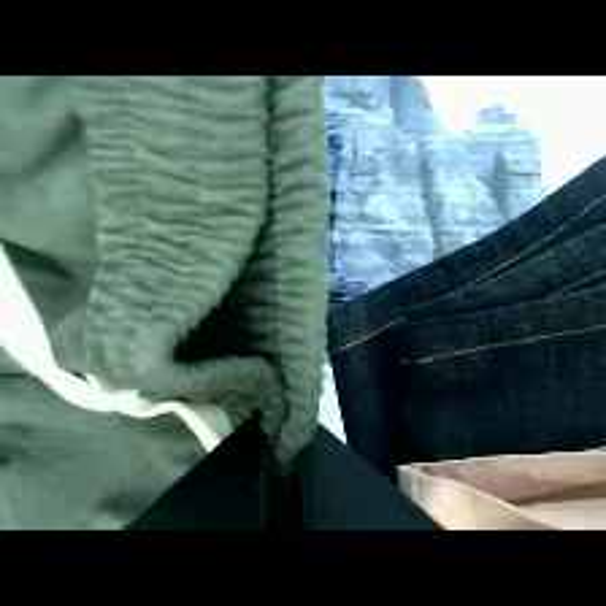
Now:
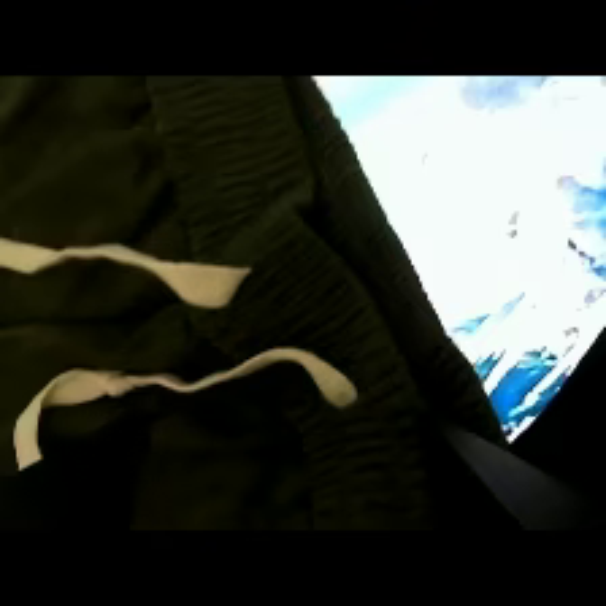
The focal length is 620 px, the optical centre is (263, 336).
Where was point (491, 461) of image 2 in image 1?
on the gripper
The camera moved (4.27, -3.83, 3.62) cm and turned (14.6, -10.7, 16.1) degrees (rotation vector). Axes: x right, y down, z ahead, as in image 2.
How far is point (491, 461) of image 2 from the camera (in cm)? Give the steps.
Same point in image 1: it moves with the camera, so can't triangulate
Depth by eye ≈ 12.8 cm
